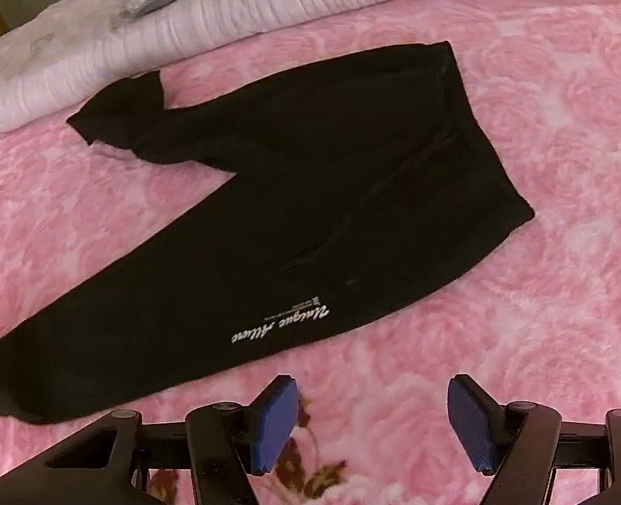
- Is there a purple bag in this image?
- no
